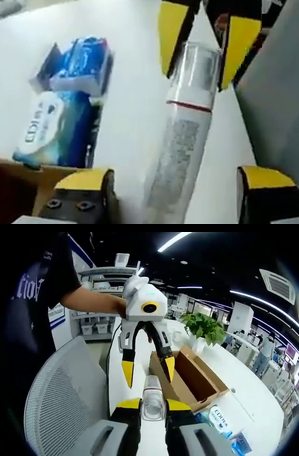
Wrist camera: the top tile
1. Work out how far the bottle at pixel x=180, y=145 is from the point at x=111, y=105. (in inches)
11 inches
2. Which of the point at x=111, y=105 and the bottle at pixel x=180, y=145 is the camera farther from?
the point at x=111, y=105
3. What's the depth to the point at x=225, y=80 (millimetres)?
127 millimetres
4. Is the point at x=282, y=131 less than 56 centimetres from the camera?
yes
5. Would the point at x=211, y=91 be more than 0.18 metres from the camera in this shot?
no
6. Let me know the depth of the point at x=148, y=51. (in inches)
19 inches
